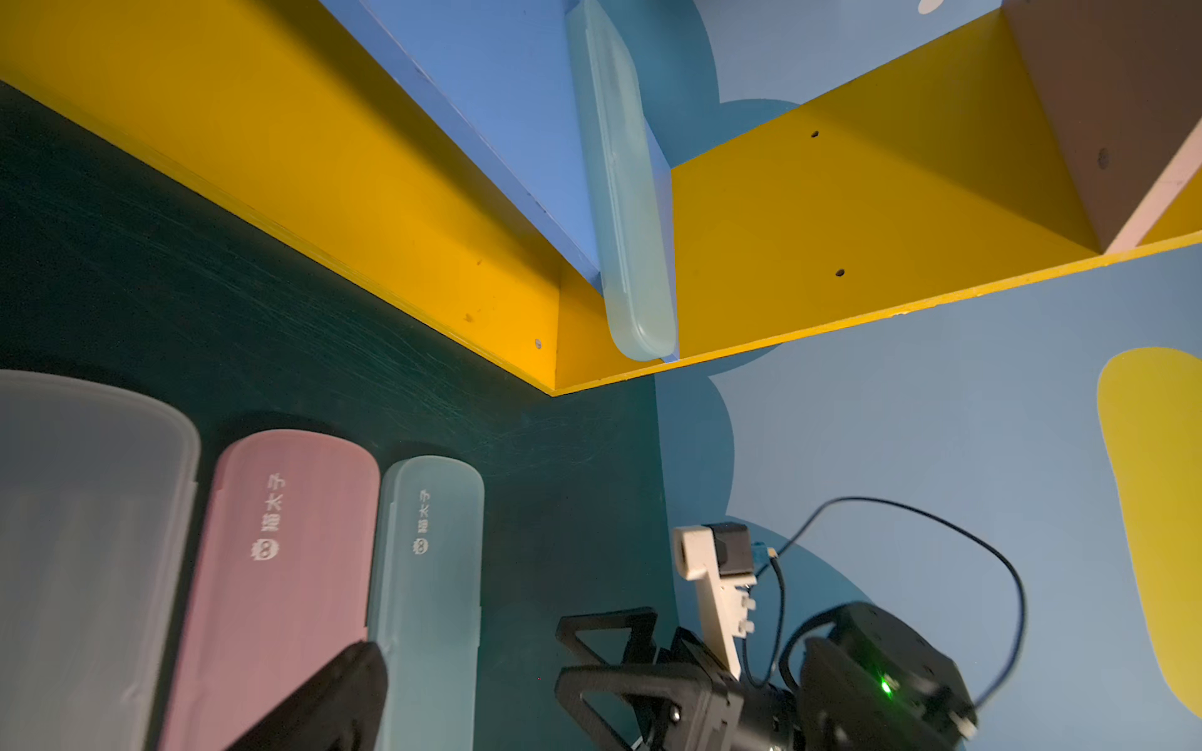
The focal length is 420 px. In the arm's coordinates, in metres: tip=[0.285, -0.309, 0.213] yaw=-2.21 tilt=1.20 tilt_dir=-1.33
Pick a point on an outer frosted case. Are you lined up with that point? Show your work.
Outer frosted case: at (97, 449)
Going straight down, the gripper lands at: (234, 608)
Offset right in the image ≈ -0.056 m
Offset up in the image ≈ 0.057 m
Image right, in the arm's axes = (cos(yaw), sin(yaw)) = (cos(-2.21), sin(-2.21)) = (-0.597, -0.803)
Image up, in the arm's axes = (-sin(yaw), cos(yaw)) = (0.803, -0.597)
Move = offset right × image right + offset up × image up = -0.056 × (-0.597, -0.803) + 0.057 × (0.803, -0.597) = (0.079, 0.011) m
New position = tip + move = (0.285, -0.309) + (0.079, 0.011) = (0.364, -0.298) m
Length of the move = √(0.079² + 0.011²) = 0.080 m
Lined up (within 0.02 m)? 0.080 ≥ 0.02, so no
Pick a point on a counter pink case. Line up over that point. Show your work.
Counter pink case: at (277, 608)
Going straight down, the gripper lands at: (234, 608)
Offset right in the image ≈ 0.018 m
Offset up in the image ≈ -0.002 m
Image right, in the arm's axes = (cos(yaw), sin(yaw)) = (cos(-2.21), sin(-2.21)) = (-0.597, -0.803)
Image up, in the arm's axes = (-sin(yaw), cos(yaw)) = (0.803, -0.597)
Move = offset right × image right + offset up × image up = 0.018 × (-0.597, -0.803) + (-0.002) × (0.803, -0.597) = (-0.012, -0.013) m
New position = tip + move = (0.285, -0.309) + (-0.012, -0.013) = (0.273, -0.322) m
Length of the move = √((-0.012)² + (-0.013)²) = 0.018 m
Lined up before moving (within 0.02 m)? 0.018 < 0.02, so yes
